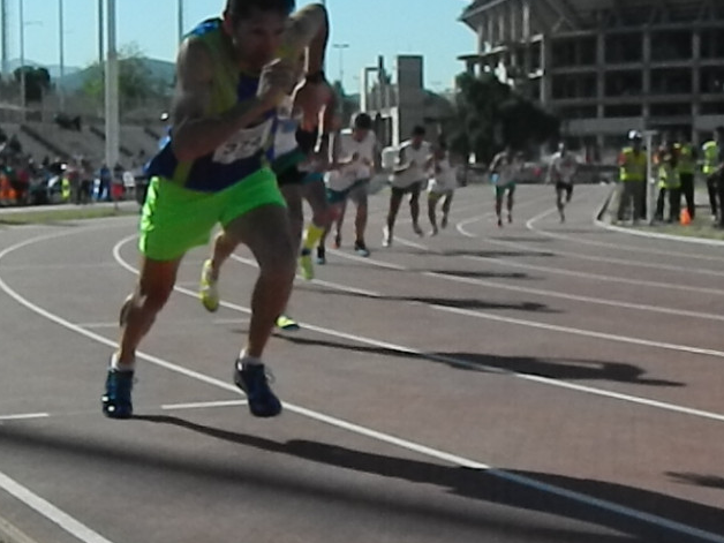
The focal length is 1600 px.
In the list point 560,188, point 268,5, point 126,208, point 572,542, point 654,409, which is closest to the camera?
point 572,542

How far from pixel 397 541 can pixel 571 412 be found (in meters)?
2.90

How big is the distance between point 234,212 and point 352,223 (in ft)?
79.3

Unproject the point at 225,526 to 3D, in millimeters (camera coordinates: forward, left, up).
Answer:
(5807, 496, -925)

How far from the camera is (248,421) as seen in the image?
8.02 m

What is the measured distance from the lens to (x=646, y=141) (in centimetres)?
3506

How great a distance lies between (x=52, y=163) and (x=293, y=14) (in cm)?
5738

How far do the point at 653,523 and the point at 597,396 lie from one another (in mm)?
3042

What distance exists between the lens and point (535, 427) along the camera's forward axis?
785cm

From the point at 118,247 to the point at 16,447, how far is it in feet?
53.1

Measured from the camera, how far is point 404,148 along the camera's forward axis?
2513 cm

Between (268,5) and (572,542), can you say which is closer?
(572,542)

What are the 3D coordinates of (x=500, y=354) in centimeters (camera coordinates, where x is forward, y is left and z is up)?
(1067, -93, -56)

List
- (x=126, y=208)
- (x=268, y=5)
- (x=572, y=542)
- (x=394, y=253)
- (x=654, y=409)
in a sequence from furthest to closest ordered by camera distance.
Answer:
(x=126, y=208) > (x=394, y=253) > (x=654, y=409) > (x=268, y=5) > (x=572, y=542)

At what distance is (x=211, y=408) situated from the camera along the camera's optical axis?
27.6 ft

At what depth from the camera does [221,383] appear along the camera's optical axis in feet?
30.5

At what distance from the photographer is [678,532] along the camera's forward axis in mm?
5702

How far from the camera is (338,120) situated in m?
11.0

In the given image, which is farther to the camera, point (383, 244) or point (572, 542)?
point (383, 244)

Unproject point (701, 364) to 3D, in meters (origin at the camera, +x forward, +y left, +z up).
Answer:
(10.20, -2.17, -0.60)

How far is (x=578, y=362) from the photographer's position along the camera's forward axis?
10255 mm

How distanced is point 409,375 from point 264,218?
8.07 ft

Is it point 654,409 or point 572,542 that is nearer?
point 572,542
